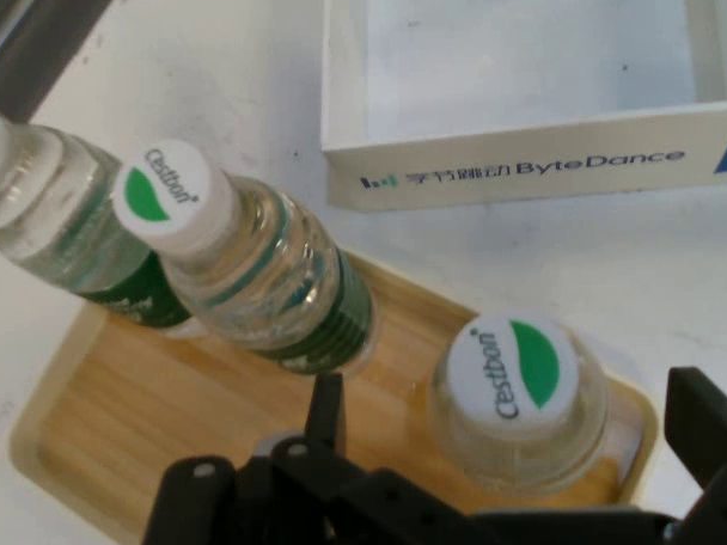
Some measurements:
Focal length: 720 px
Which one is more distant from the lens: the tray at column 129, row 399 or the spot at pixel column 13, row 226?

the tray at column 129, row 399

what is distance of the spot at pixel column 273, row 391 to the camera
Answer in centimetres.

about 38.7 centimetres

